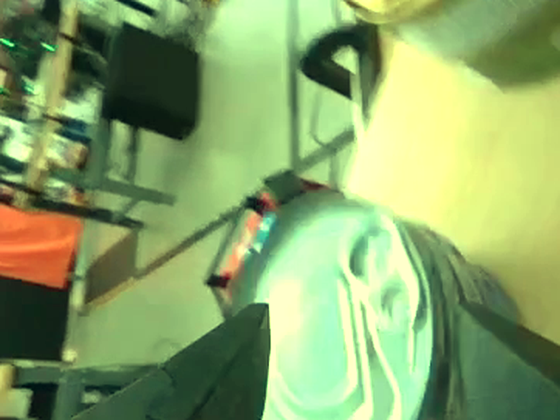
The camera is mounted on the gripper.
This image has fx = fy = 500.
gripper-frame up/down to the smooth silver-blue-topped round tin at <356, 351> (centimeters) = 1.5 down
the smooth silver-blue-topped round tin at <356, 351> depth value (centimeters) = 12.7
